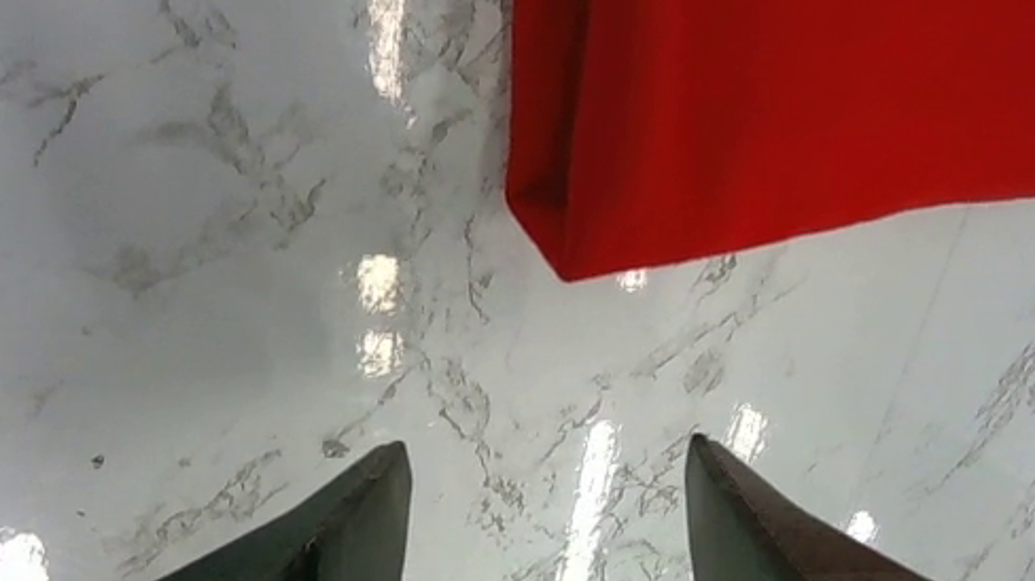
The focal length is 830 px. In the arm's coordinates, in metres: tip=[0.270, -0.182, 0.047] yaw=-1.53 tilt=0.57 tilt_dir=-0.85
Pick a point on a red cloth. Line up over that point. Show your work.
Red cloth: pixel (775, 43)
Going straight down, the gripper lands at: (465, 364)
Offset right in the picture ≈ 0.054 m
Offset up in the picture ≈ 0.065 m
Picture right, in the arm's axes = (cos(yaw), sin(yaw)) = (cos(-1.53), sin(-1.53)) = (0.041, -0.999)
Picture up, in the arm's axes = (-sin(yaw), cos(yaw)) = (0.999, 0.041)
Move = offset right * picture right + offset up * picture up = 0.054 * (0.041, -0.999) + 0.065 * (0.999, 0.041) = (0.067, -0.051) m
Goal = tip + move = (0.270, -0.182) + (0.067, -0.051) = (0.337, -0.233) m
Distance to move = sqrt(0.067^2 + (-0.051)^2) = 0.084 m
Already lined up (within 0.02 m)? 0.084 >= 0.02, so no
